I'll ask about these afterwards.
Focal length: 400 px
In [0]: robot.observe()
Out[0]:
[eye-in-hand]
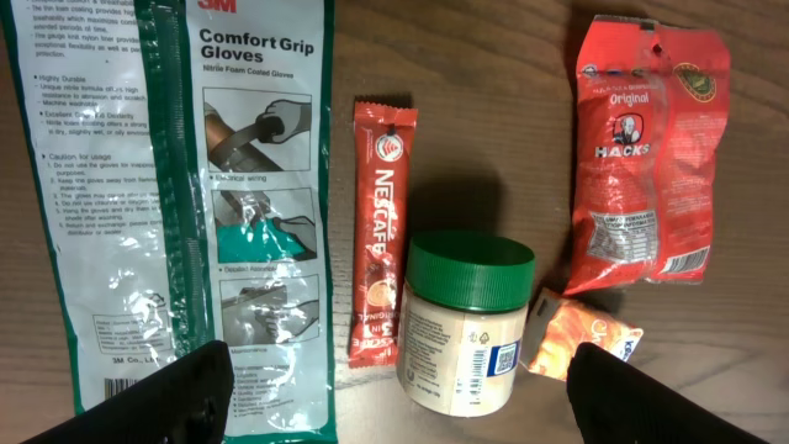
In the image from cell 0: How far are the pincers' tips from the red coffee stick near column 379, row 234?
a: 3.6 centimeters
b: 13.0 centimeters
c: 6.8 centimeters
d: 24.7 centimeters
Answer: b
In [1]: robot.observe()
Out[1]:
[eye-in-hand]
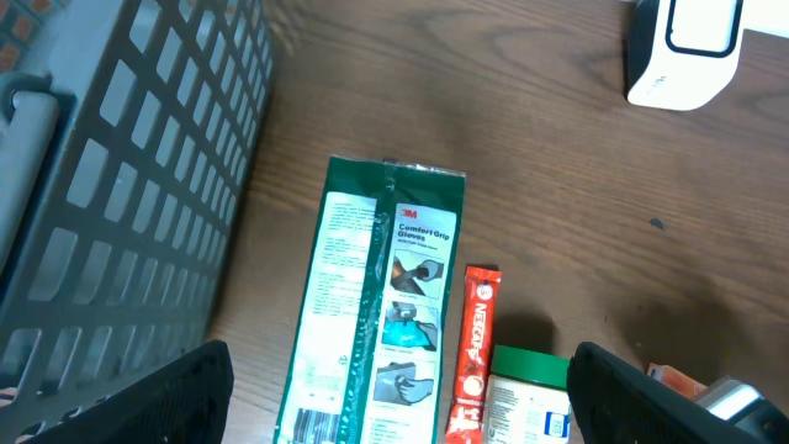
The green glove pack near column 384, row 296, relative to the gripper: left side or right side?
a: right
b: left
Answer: b
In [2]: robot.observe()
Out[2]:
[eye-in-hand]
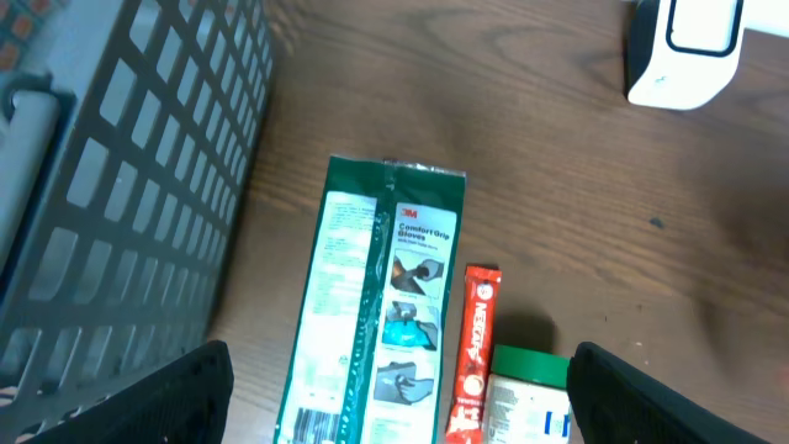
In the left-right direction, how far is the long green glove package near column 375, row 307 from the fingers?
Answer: Left by 1.9 centimeters.
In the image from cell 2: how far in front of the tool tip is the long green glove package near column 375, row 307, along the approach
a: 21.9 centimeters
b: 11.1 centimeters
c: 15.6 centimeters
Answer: a
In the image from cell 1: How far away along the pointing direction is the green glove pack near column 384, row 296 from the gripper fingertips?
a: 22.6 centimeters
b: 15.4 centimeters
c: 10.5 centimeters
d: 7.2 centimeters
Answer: a
